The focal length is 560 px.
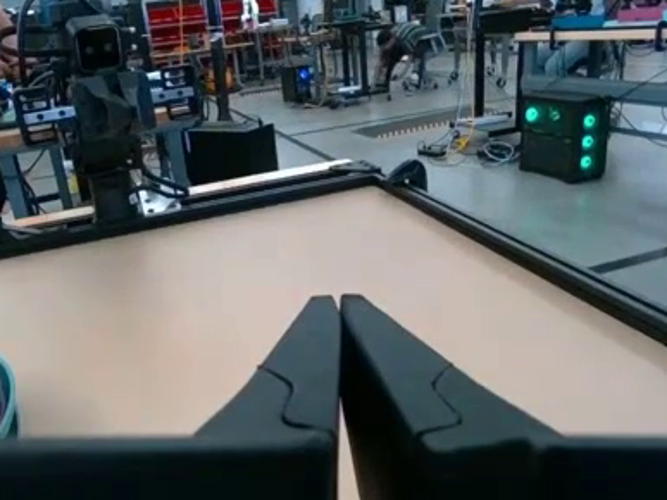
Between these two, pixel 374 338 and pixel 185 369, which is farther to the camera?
pixel 185 369

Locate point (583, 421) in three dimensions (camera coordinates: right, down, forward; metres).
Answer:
(0.146, 0.101, 0.347)

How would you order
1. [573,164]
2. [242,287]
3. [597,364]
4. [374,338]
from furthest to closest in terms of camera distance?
[573,164] → [242,287] → [597,364] → [374,338]

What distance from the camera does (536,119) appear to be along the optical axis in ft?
12.635

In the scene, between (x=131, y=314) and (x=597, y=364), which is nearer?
(x=597, y=364)

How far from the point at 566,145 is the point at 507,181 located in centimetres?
42.0

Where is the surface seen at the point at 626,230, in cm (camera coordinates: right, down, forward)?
(144.3, -10.0, 292.6)

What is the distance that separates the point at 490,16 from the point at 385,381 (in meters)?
4.154

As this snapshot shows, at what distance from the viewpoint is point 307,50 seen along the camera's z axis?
16.531 ft

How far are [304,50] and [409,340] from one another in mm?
5281

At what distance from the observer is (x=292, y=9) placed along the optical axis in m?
4.829

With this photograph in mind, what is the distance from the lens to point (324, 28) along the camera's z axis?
192.45 inches

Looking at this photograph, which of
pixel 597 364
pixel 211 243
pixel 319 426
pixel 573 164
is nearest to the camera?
pixel 319 426

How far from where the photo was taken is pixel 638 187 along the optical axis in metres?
3.471

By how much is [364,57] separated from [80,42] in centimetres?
475.1

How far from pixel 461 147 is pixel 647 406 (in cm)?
411.9

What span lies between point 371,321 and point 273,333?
37.5 centimetres

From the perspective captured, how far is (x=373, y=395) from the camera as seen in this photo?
7.8 cm

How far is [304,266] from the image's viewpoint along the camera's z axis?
22.78 inches

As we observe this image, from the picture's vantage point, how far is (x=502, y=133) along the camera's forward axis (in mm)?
4393

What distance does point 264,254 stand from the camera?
2.014ft

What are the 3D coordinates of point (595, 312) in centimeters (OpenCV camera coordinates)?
(20.3, 4.9, 45.9)
